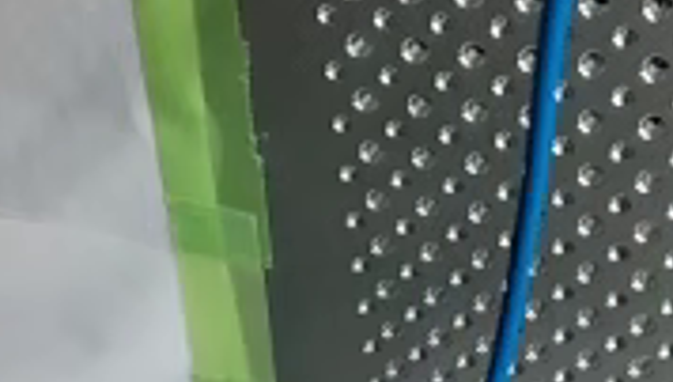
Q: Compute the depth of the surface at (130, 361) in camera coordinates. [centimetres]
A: 52.6 centimetres
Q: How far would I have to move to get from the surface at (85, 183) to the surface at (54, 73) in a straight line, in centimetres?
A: 4.7 centimetres
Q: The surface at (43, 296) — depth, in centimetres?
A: 52.9 centimetres
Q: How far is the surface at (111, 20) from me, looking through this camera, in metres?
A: 0.430 metres
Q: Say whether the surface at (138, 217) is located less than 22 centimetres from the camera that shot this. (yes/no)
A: no
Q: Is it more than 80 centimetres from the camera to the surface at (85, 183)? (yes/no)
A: no
